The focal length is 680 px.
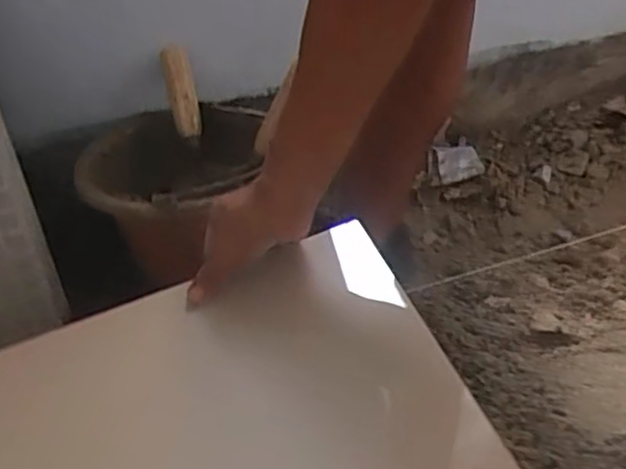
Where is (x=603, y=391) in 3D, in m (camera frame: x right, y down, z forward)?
(0.289, 0.156, 0.666)

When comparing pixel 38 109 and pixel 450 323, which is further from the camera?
pixel 38 109

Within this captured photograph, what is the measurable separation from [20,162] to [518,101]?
740mm

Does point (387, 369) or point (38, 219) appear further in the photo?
point (38, 219)

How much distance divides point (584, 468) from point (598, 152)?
60.0 cm

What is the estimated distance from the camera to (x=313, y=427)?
66.6cm

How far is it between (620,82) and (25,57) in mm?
903

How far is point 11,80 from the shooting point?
2.509 feet

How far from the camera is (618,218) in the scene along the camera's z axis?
0.922 m

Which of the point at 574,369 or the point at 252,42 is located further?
the point at 252,42

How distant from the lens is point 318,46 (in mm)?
501

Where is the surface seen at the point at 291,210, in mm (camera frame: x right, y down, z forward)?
(-18, -20, 564)

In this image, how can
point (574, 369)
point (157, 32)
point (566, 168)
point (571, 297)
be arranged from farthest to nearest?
point (566, 168), point (157, 32), point (571, 297), point (574, 369)

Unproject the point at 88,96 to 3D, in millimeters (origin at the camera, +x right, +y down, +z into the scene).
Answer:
(-273, -169, 837)

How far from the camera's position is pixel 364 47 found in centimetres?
48.2

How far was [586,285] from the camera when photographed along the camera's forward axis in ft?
2.598

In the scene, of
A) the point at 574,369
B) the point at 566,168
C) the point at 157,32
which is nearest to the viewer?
the point at 574,369

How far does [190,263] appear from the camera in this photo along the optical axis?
83.2cm

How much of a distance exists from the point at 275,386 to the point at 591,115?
2.469ft

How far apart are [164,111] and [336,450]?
0.496 meters

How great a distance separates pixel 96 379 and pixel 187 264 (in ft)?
0.723

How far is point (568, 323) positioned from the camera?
0.746 meters

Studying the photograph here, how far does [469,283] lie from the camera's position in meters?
0.804
